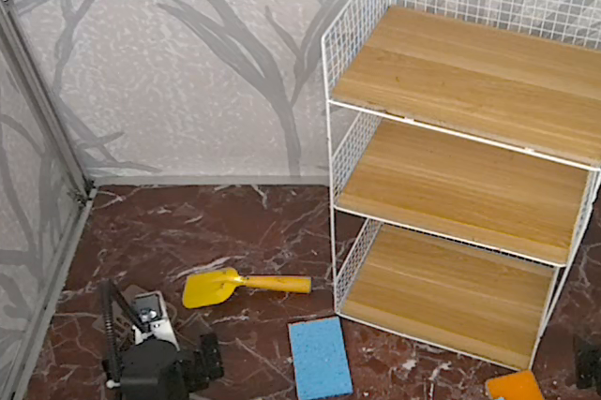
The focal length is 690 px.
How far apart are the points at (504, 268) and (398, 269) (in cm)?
16.9
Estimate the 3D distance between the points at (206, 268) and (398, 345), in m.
0.342
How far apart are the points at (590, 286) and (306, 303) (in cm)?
45.0
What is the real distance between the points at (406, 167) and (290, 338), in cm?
31.2
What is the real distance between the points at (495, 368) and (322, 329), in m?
0.261
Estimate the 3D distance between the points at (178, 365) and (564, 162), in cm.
46.4
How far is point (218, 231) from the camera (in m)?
1.168
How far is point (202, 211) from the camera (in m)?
1.204
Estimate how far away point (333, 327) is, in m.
1.033
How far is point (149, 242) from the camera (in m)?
1.161
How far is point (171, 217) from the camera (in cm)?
119.4
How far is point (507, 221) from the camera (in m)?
0.854
